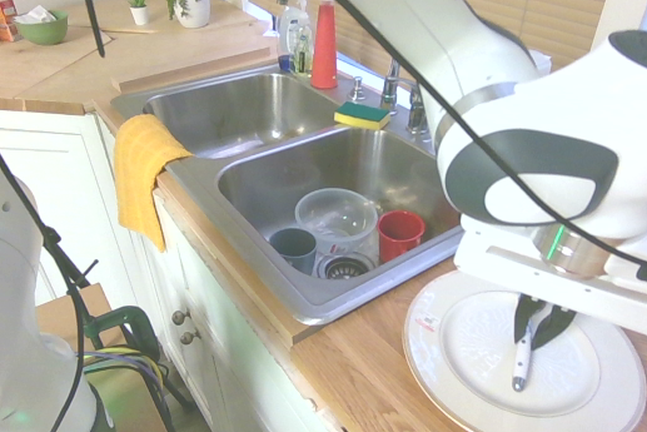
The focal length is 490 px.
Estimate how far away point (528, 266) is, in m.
0.454
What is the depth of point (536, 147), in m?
0.306
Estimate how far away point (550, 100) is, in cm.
31.1
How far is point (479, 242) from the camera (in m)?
0.464
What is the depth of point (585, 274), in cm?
41.5
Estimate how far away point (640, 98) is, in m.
0.295
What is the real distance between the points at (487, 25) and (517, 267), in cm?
21.9
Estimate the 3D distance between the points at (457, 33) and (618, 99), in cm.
13.2
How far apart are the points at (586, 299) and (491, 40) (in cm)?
24.8
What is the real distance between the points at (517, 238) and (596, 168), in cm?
14.1
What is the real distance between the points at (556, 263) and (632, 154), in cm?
13.4
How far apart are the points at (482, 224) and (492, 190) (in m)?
0.131
